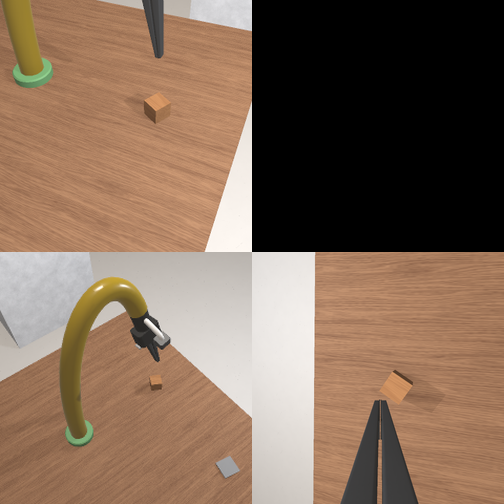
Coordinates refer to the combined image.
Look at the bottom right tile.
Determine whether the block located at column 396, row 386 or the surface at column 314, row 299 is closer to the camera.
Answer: the block located at column 396, row 386
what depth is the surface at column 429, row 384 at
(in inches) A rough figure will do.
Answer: 11 inches
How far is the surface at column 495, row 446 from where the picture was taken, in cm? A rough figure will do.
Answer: 28 centimeters
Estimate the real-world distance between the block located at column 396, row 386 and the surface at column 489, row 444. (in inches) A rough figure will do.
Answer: 7 inches
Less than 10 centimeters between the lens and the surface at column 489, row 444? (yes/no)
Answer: no
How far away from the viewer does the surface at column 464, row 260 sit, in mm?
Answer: 254 millimeters
